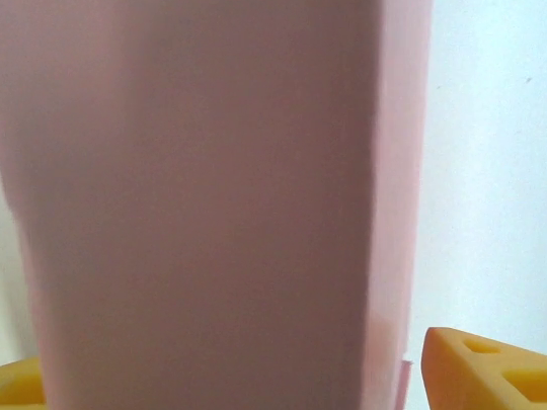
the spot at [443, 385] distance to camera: 83 mm
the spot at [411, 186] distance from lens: 185 mm
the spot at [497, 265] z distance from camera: 271 mm
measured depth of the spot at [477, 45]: 195 mm
